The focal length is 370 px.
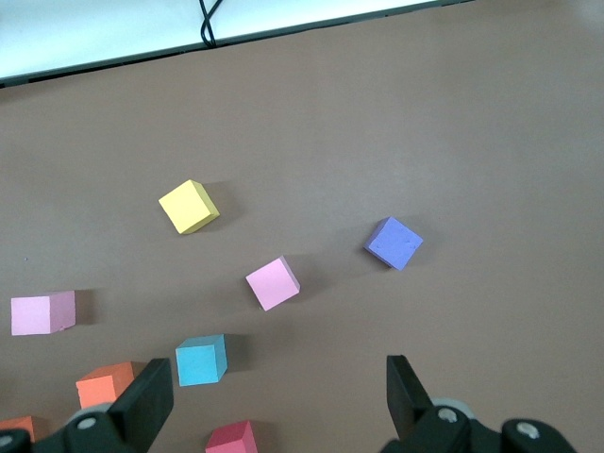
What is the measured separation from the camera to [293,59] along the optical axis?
61.6 centimetres

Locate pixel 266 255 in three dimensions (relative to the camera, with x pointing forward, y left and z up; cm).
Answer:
(61.2, 6.3, -4.6)

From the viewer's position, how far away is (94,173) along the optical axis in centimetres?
62.7

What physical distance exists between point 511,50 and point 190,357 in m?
0.72

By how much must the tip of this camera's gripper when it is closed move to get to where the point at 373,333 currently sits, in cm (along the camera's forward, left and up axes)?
(43.8, -12.5, -11.4)

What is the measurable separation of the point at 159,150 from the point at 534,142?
24.67 inches

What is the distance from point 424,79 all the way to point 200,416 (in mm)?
679

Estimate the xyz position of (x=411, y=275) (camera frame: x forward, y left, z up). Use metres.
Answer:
(0.601, -0.176, -0.077)

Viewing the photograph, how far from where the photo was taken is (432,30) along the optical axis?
60.6cm

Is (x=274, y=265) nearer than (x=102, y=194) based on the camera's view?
Yes

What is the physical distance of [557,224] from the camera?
591 millimetres

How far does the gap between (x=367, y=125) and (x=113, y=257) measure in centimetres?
48.5

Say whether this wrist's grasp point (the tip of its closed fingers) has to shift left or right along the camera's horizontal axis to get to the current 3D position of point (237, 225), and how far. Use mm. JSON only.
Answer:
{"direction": "left", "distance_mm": 101}

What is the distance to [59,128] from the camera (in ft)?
2.07

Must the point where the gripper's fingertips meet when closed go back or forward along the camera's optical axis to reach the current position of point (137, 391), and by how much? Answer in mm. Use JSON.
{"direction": "back", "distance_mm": 44}

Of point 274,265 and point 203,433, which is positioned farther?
point 203,433

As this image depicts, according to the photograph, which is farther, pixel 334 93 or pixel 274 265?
pixel 334 93

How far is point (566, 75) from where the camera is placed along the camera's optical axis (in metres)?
0.59

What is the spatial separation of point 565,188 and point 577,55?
0.22 meters

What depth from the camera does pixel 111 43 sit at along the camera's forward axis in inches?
24.33

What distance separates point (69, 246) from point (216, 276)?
0.866 feet

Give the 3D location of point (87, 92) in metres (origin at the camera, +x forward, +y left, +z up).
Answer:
(0.630, 0.377, 0.237)

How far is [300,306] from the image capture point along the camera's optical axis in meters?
0.61

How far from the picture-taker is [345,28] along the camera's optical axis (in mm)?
612

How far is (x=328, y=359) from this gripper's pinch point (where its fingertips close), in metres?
0.47
